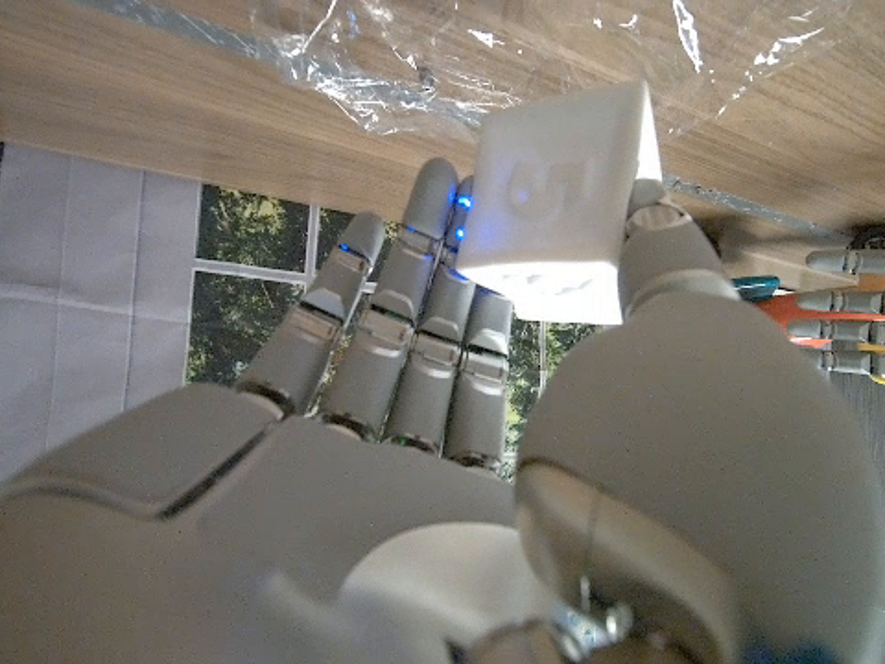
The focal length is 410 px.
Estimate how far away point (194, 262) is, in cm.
43.8
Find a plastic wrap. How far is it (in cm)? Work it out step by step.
Pixel: (419, 65)
Opposite edges: (277, 68), (782, 68)
Span in pixels = 782 - 277 = 505 px
Physical span ≈ 28.1 cm
Depth = focal length * physical span / span in pixels = 410 * 28.1 / 505 = 22.8 cm
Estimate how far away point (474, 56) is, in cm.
22.3
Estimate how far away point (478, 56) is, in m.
0.223
